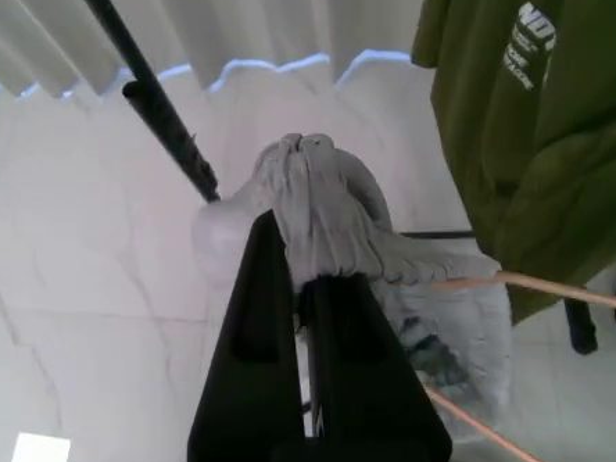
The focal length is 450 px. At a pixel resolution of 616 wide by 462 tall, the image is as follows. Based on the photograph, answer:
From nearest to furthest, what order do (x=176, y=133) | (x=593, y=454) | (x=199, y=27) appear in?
(x=176, y=133) < (x=593, y=454) < (x=199, y=27)

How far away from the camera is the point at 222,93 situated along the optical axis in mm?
1455

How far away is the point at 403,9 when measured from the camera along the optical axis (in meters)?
1.238

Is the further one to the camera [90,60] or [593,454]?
[90,60]

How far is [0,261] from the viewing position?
131.0cm

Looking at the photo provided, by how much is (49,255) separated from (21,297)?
0.484 feet

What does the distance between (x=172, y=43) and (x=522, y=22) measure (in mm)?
1171

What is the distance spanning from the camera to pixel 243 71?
1476mm

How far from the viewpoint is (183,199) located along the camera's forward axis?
1325 mm

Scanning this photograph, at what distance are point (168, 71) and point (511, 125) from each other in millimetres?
1289

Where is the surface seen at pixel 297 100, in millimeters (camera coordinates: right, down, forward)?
(-36, -407, 1410)

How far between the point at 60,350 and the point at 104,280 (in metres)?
0.227

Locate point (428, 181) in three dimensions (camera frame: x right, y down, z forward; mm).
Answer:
(319, -135, 1264)

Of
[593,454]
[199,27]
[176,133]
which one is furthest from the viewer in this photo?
[199,27]

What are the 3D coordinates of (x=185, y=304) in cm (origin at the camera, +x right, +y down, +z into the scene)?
(-33.9, 20.3, 120.4)

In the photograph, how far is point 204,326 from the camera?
1.176m

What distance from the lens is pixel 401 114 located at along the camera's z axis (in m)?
1.353

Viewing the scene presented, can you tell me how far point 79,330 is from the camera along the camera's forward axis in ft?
3.941

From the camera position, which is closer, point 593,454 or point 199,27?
point 593,454

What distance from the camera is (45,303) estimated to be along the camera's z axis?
1.243 m

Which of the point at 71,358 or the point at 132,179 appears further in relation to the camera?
the point at 132,179

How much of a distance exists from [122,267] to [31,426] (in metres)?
0.488

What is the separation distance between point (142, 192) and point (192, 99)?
36.1 cm
